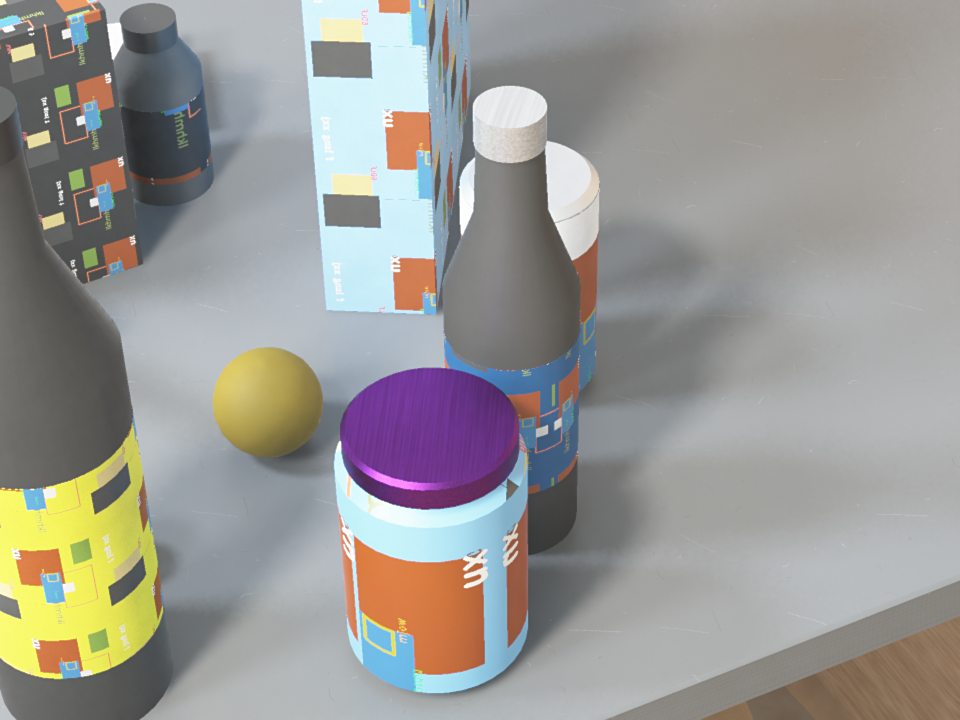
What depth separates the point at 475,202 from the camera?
36.15 inches

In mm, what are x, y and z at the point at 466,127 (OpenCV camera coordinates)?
(-8, -135, 1282)

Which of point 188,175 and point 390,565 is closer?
point 390,565

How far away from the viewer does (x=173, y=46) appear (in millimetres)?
1182

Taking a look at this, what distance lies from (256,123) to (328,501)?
319mm

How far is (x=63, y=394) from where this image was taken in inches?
32.50

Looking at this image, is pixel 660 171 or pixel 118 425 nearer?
pixel 118 425

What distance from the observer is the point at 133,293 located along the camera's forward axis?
1172mm

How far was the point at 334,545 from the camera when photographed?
1.029 metres

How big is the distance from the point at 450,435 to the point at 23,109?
33.0cm

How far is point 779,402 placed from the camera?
1.099 m

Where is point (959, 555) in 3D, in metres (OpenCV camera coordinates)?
(0.221, 0.090, 1.018)

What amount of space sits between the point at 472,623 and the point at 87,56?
364 millimetres

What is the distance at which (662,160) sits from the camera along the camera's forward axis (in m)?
1.254

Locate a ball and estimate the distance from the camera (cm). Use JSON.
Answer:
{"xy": [267, 402], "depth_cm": 103.9}

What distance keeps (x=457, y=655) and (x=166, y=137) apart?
39.3 centimetres

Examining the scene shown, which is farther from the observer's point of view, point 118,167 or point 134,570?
point 118,167

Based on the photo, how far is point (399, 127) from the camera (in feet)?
3.532
